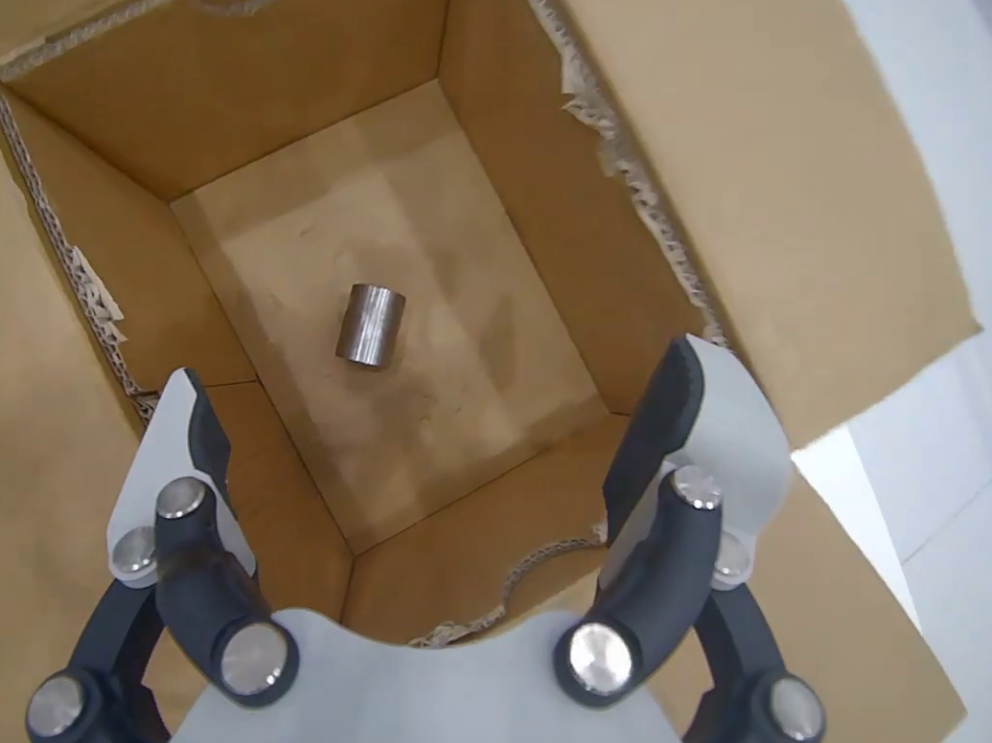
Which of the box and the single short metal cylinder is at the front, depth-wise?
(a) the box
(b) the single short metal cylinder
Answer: a
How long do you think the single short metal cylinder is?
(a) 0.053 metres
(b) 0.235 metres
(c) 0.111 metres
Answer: a
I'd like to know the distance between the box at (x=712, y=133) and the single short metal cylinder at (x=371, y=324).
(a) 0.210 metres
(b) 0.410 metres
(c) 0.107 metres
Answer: a
